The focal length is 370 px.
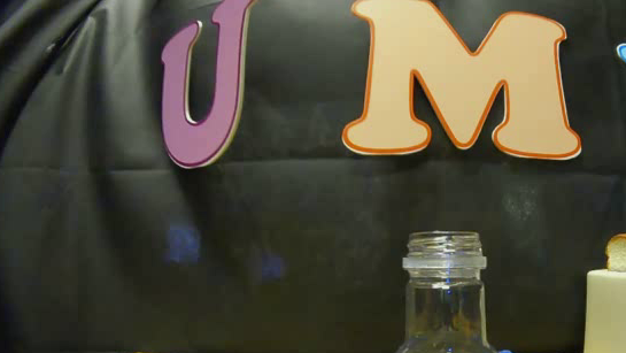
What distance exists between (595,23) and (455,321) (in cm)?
75.2

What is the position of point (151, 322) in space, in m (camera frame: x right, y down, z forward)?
(-0.315, 0.260, 0.578)

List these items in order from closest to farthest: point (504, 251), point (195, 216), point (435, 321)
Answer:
point (435, 321) < point (504, 251) < point (195, 216)

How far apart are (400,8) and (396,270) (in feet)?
1.68

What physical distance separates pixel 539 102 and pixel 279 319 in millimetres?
571

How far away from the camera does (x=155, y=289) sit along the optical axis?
58.6 cm

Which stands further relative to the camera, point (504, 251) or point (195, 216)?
point (195, 216)

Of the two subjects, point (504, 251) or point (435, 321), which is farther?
point (504, 251)

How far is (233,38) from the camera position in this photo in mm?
625

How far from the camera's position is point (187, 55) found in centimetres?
68.0

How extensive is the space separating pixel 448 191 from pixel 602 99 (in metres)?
0.35

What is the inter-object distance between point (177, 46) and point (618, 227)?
0.92 meters

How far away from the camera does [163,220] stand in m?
0.61

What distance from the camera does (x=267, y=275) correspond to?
55.1 cm

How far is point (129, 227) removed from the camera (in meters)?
0.62

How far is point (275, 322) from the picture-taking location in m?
0.53

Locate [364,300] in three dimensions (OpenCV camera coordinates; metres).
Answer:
(0.071, 0.207, 0.510)

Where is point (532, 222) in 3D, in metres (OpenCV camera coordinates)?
(0.324, 0.068, 0.472)

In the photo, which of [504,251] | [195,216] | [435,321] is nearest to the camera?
[435,321]

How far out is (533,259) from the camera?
0.46 metres

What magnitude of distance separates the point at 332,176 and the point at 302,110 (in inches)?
5.21

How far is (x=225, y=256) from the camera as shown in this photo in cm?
57.0
